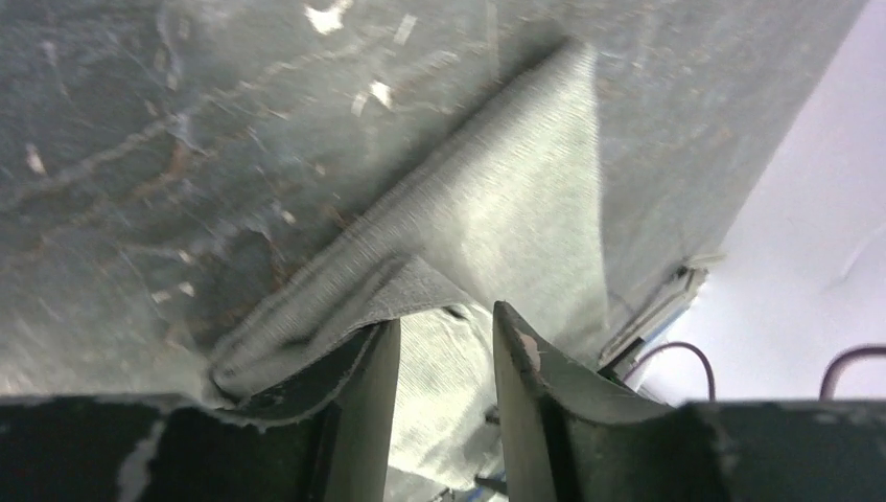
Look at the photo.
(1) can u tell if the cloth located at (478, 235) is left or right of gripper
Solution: right
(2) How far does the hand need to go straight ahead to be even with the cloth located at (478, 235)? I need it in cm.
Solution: 4 cm
